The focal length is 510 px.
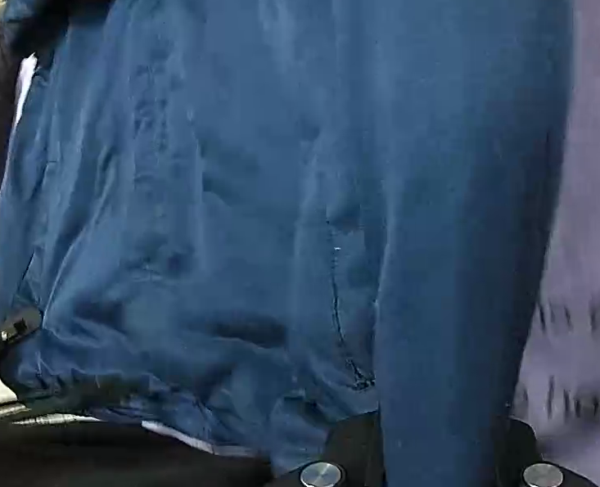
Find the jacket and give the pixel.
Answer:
(265, 130)

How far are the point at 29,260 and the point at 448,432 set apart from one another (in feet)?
1.37

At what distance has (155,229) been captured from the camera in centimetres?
27.2

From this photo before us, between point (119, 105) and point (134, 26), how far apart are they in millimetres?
55

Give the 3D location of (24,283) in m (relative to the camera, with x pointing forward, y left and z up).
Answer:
(0.394, 0.246, -0.033)

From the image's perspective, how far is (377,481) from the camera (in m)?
0.09

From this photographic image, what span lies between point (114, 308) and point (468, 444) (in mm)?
260

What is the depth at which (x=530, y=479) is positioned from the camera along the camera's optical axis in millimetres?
77

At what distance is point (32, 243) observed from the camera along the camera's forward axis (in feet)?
1.31

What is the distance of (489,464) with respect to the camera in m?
0.08

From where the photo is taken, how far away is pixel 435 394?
84mm

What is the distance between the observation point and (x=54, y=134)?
0.38 m

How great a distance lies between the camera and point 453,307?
3.21 inches

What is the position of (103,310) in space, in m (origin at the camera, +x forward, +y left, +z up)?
(0.304, 0.128, -0.041)
